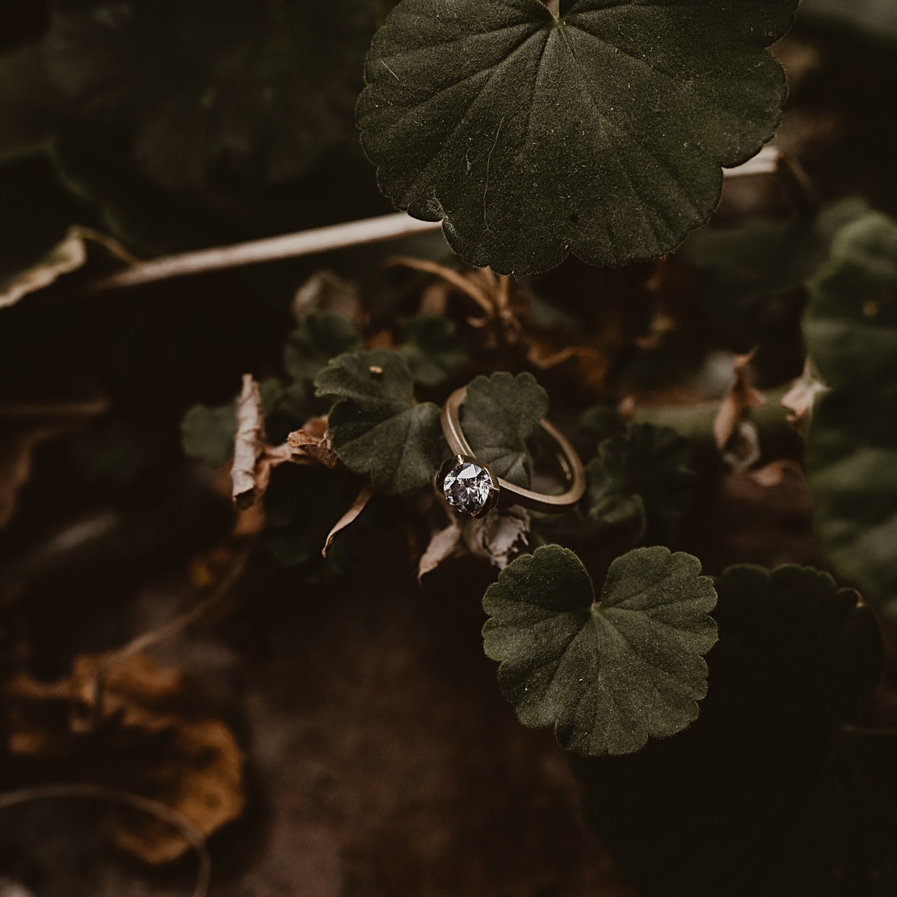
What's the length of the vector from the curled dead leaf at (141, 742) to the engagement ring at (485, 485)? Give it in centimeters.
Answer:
Looks like 7.8 centimeters.
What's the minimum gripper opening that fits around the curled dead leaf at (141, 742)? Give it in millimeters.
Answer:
About 27 millimeters, judging by the image.
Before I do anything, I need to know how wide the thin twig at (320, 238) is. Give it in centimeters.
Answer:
I'd say 0.3 centimeters.
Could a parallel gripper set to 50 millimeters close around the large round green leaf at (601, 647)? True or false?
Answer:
true
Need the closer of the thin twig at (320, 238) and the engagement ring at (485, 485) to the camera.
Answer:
Should be the engagement ring.
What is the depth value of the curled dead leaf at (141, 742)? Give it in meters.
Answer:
It's roughly 0.179 meters from the lens.
